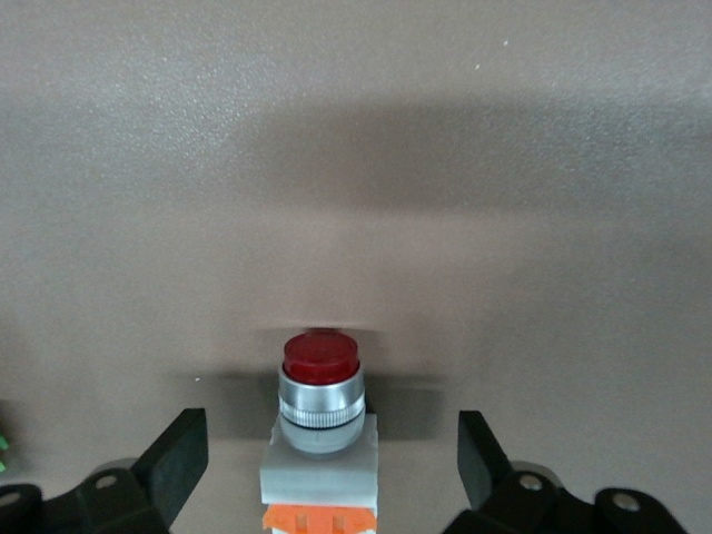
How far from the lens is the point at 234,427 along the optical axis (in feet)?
0.531

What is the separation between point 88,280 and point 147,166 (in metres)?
0.045

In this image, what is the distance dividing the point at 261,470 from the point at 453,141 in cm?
11.7

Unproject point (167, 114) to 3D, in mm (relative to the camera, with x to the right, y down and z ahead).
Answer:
(-57, -47, 128)

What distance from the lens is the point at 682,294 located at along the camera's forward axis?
0.144m

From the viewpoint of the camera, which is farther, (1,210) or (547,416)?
(547,416)

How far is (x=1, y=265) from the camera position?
0.467 feet

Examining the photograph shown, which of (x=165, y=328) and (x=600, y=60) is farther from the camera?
(x=165, y=328)

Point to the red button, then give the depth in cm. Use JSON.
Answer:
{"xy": [320, 414], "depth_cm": 12.9}

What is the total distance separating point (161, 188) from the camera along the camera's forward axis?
0.441ft

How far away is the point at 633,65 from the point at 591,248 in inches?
2.15

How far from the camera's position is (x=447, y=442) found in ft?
0.535

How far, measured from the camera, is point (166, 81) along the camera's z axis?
125mm

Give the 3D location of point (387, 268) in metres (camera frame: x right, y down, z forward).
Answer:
(0.009, -0.001, 0.142)

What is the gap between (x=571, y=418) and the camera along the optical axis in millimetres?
159

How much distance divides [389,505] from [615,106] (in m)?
0.163

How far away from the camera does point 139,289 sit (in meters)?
0.145
